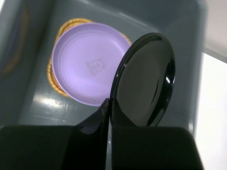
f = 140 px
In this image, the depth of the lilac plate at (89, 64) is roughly thirteen inches.
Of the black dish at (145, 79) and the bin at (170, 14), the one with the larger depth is the bin.
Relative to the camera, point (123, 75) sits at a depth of six inches.
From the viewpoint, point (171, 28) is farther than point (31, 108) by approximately three inches.
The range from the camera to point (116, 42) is fourteen inches.
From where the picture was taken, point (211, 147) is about nineteen inches away.
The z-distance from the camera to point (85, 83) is thirteen inches.
